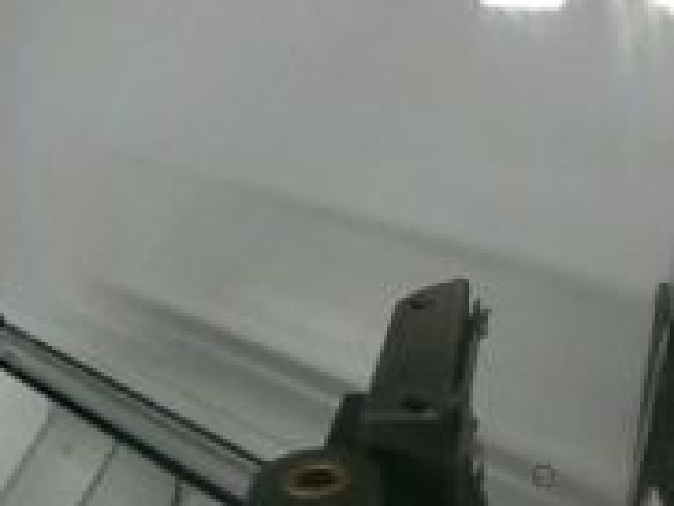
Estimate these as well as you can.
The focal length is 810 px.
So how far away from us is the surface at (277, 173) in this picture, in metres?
About 0.242 m.
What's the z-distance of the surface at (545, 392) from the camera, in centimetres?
I'd say 16.2 cm.
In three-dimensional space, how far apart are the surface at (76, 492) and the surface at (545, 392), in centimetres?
Around 12.9 cm.
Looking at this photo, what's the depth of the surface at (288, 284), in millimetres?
Around 217 mm.
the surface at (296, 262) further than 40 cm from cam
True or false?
false
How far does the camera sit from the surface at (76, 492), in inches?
Somewhere near 8.7 in.
